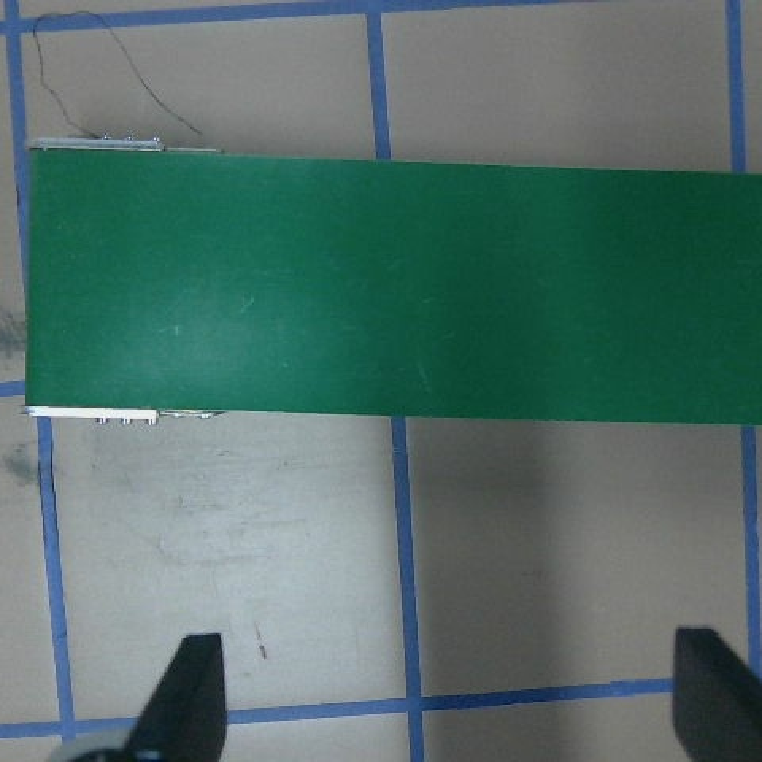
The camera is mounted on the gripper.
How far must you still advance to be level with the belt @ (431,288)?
11.1 inches ahead.
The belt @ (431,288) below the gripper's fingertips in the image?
No.
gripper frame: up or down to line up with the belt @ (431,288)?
Move up.
